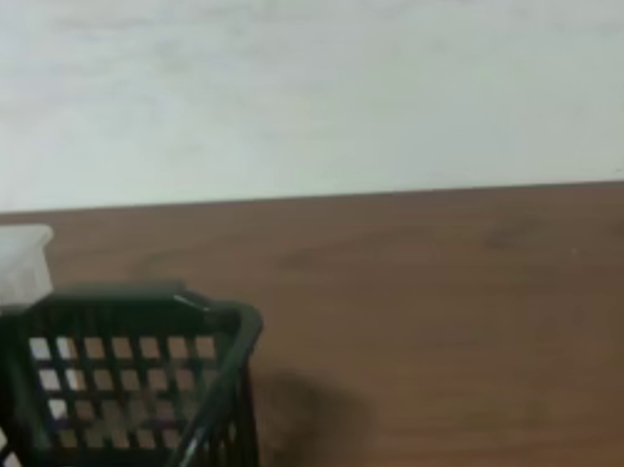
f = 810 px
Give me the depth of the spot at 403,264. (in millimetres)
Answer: 520 mm
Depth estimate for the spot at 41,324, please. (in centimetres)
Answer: 35.2 cm
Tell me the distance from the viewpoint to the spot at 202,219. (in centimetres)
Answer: 62.8 cm
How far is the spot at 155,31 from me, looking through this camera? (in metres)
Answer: 0.589 m
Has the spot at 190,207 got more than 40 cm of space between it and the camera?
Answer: yes
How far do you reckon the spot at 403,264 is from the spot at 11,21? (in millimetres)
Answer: 317 mm
